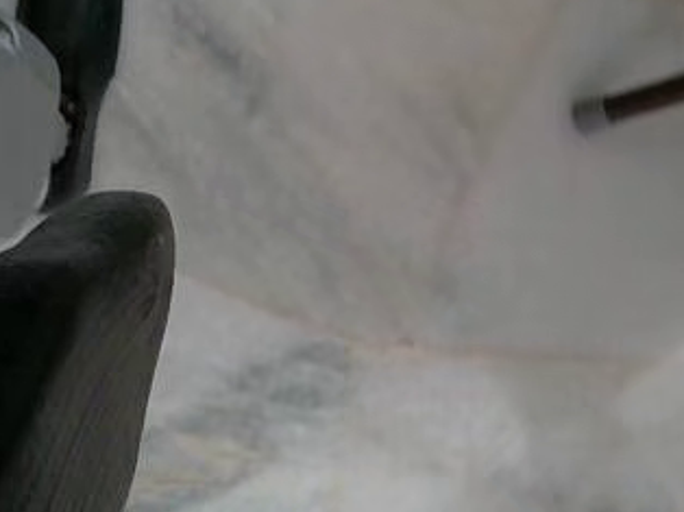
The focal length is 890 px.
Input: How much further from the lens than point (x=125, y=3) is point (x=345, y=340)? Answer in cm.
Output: 10.8 cm.
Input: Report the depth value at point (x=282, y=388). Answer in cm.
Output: 69.5 cm.
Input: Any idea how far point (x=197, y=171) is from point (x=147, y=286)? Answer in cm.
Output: 54.5 cm.
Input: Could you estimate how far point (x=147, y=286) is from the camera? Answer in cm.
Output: 8.9 cm.
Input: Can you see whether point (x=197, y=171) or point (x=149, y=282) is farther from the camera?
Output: Point (x=197, y=171).
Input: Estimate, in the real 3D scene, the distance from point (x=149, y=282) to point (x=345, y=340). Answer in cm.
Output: 60.1 cm.
